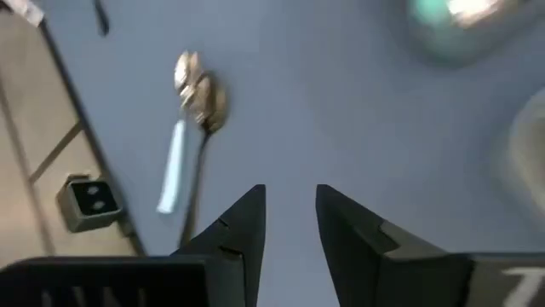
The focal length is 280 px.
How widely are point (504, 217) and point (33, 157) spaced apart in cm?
52.9

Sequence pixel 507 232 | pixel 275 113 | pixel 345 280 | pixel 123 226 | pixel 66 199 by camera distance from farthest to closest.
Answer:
pixel 123 226 > pixel 66 199 > pixel 275 113 > pixel 507 232 > pixel 345 280

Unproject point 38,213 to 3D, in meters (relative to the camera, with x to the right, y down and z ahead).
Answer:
(-0.317, 0.080, 0.376)

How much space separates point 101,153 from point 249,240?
12.86 inches

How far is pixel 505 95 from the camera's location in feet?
0.56

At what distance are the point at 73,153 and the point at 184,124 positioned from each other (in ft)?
0.61

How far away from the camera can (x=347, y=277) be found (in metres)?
0.08

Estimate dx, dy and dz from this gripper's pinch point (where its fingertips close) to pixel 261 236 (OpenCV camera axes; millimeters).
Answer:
(-13, 7, -22)

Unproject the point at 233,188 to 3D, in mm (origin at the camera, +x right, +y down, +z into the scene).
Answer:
(-33, 29, 247)

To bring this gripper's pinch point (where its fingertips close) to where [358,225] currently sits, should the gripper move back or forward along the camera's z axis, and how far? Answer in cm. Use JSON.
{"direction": "back", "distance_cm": 3.6}

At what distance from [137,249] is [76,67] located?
0.25 m

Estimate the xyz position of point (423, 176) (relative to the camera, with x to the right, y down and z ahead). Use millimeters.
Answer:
(102, 14, 186)

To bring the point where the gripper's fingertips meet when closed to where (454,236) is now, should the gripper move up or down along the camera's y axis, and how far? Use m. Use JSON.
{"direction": "down", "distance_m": 0.034}

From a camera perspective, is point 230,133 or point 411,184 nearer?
point 411,184

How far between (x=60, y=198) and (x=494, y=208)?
35.7 cm

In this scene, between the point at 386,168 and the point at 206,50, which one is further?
the point at 206,50

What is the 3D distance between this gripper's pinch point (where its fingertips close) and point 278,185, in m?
0.12

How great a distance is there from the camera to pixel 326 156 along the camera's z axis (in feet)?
0.70

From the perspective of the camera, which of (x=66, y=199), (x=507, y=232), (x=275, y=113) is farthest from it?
(x=66, y=199)

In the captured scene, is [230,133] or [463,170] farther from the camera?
[230,133]

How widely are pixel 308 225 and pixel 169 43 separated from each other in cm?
23.1

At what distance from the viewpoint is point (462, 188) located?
6.94 inches

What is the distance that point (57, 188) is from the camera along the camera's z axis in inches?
14.18

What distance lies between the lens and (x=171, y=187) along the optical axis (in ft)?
0.87

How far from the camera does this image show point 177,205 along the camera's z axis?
0.894ft

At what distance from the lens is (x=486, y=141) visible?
172mm

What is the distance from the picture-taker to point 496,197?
0.554ft
